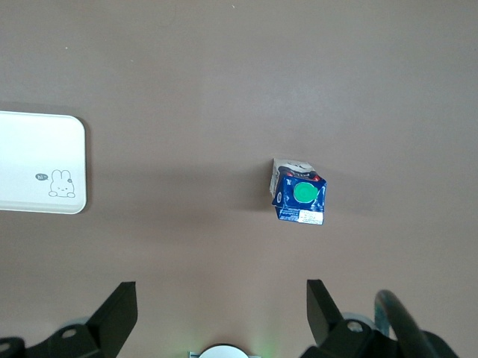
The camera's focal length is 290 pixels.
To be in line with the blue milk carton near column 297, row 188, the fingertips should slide 10.1 cm right.
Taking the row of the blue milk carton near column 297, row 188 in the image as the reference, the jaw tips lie below it.
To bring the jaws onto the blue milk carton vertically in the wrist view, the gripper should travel 1.4 cm up.
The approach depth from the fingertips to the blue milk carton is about 28.6 cm.
